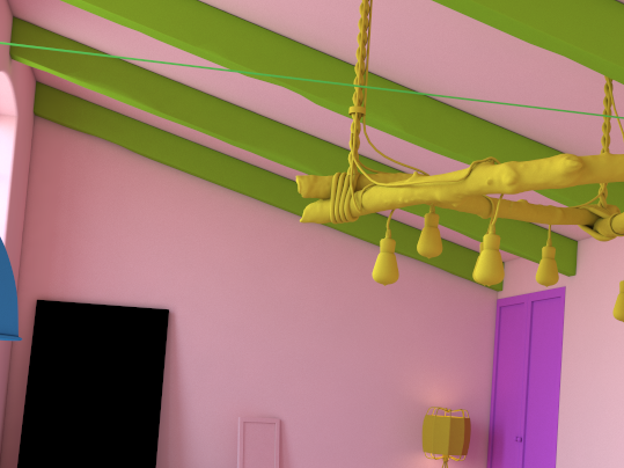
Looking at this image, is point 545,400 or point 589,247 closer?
point 589,247

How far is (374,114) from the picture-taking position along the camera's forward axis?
620 cm

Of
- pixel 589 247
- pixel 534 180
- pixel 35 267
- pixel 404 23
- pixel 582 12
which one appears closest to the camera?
pixel 534 180

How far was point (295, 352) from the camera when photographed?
9645 millimetres

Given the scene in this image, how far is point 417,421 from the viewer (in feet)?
32.0

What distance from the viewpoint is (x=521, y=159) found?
6317 mm

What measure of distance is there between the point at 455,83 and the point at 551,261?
180 cm

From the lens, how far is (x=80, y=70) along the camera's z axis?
7777mm

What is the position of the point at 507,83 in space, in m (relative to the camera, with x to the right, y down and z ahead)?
(1.08, -0.82, 5.64)

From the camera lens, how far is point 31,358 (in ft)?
29.9

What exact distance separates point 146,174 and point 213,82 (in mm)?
2268

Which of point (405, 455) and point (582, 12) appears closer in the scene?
point (582, 12)

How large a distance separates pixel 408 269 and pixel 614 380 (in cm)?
299

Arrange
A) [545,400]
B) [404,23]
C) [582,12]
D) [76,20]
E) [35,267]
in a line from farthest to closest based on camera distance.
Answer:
1. [35,267]
2. [545,400]
3. [76,20]
4. [404,23]
5. [582,12]

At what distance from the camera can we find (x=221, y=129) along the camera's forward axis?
7893 mm

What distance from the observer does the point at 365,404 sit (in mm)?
9688

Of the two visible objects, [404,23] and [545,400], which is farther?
[545,400]

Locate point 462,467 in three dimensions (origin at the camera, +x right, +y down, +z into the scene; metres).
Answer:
(1.46, 2.26, 9.77)

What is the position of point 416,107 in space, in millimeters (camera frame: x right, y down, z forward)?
(632, -765, 6242)

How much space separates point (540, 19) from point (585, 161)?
1162 mm

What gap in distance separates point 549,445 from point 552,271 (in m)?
4.42

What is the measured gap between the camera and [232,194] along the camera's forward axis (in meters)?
9.74

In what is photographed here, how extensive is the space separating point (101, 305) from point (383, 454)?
2.96 metres
